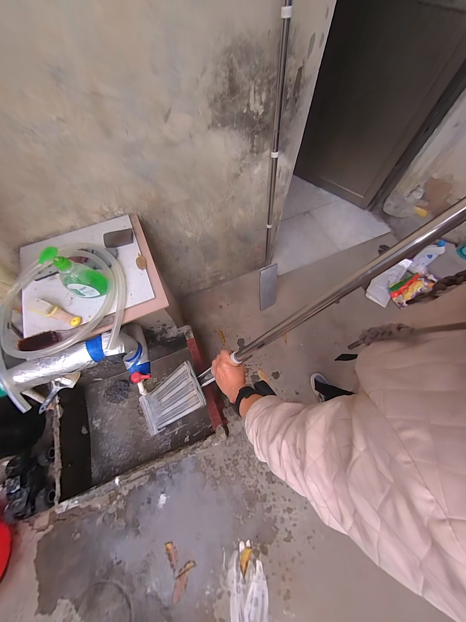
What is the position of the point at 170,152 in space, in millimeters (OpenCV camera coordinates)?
(-187, -477, 648)

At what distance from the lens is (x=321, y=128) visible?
141.1 centimetres

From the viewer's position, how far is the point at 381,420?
15.7 cm

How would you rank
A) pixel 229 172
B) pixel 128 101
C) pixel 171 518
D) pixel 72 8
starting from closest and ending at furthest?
pixel 72 8, pixel 128 101, pixel 229 172, pixel 171 518

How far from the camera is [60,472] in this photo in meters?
0.72

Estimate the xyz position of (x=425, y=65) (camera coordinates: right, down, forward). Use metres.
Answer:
(0.926, -1.181, 1.039)

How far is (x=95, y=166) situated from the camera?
597 millimetres

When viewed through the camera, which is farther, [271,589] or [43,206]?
[271,589]

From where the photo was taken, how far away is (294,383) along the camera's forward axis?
119.6 centimetres

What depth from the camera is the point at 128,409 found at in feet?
3.13

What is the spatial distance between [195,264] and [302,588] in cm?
147.2

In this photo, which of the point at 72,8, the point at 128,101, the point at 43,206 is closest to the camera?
the point at 72,8

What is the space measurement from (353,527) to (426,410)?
0.14 m

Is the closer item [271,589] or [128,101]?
[128,101]

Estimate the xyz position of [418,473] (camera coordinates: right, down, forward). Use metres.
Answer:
(0.109, 0.095, 0.126)

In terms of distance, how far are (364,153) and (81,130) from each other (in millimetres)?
1704

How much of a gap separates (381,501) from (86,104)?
82.4 centimetres

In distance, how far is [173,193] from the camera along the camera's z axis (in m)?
0.76

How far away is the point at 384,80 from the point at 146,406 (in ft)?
6.74

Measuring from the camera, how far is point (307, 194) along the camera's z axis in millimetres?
1711

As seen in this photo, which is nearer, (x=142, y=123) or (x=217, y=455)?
(x=142, y=123)

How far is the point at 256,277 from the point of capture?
1459 millimetres

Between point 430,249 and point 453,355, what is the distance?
65.33 inches
